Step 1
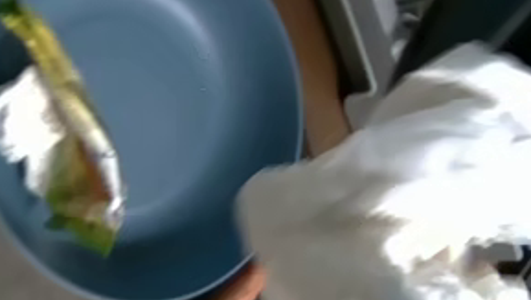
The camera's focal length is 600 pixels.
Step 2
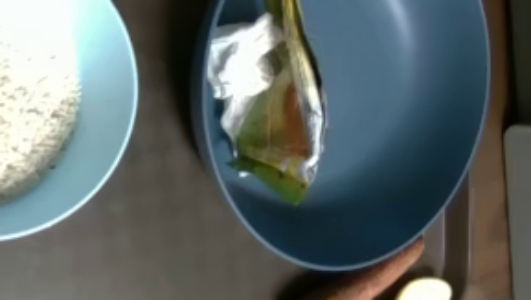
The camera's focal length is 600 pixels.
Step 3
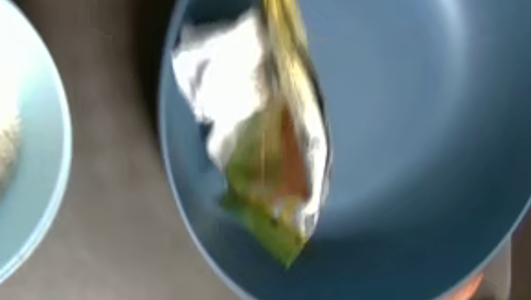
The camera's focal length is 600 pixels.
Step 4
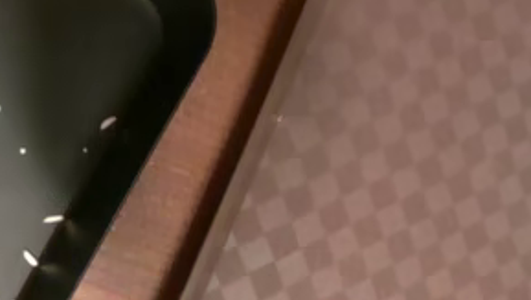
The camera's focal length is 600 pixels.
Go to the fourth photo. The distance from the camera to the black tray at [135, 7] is 222 mm.
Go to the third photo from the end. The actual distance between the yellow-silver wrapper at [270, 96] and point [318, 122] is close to 34 mm.
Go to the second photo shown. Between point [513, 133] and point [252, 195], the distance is 245 mm.
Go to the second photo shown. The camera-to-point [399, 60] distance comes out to 392 mm.
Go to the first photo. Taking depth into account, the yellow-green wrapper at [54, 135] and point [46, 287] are 87 mm apart.
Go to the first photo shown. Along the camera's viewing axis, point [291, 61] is 368 mm out.
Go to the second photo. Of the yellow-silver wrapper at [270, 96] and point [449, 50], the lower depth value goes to the yellow-silver wrapper at [270, 96].
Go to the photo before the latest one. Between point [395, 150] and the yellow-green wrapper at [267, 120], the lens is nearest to the yellow-green wrapper at [267, 120].
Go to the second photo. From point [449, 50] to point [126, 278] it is 239 mm.
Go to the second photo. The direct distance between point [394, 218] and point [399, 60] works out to 100 mm.
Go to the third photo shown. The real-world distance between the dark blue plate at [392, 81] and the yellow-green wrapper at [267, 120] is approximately 92 mm.
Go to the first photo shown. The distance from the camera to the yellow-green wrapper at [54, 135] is 284 mm.
